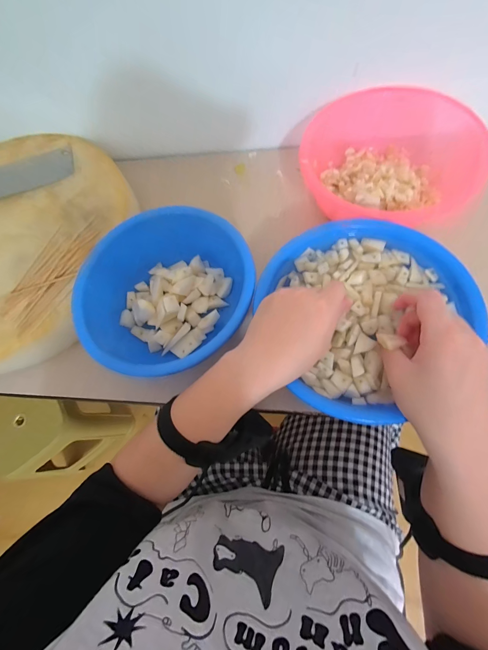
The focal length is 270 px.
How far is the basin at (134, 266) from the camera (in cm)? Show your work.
Edges: (72, 292), (254, 292)
Actual span ≈ 25.3 cm
Span in pixels = 254 − 72 = 182 px
Distance from the camera = focal length × actual span / span in pixels = 270 × 25.3 / 182 = 37.5 cm
